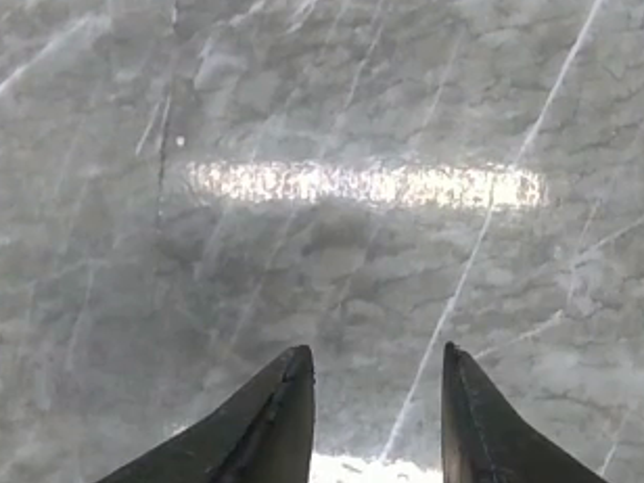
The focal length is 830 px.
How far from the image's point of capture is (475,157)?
30.6 centimetres

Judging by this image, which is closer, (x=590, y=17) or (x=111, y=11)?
(x=590, y=17)

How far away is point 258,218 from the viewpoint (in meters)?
0.34

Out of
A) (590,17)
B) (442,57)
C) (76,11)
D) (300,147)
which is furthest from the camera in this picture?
(76,11)

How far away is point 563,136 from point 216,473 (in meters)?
0.23

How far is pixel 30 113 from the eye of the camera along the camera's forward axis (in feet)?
1.31

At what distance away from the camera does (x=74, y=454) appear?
376 mm

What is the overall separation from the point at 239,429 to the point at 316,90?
0.25 m

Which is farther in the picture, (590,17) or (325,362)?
(325,362)

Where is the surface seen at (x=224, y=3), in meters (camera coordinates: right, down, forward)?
(-0.041, -0.101, 0.358)

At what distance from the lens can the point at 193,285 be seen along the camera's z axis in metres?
0.35

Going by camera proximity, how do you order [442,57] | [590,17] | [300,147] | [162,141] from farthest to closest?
[162,141], [300,147], [442,57], [590,17]

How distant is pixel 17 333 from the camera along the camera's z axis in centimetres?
39.4

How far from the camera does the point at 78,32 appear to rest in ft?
1.28

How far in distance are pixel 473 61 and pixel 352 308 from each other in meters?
0.11

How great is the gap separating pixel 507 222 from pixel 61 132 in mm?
213

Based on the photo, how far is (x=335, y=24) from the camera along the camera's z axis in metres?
0.34

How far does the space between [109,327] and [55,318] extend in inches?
1.20

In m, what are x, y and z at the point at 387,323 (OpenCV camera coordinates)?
(0.026, 0.032, 0.316)

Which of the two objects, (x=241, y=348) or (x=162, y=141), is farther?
(x=162, y=141)

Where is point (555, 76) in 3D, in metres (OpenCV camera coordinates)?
(0.086, -0.061, 0.295)

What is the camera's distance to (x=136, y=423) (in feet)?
1.19

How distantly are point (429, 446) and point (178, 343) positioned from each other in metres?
0.12
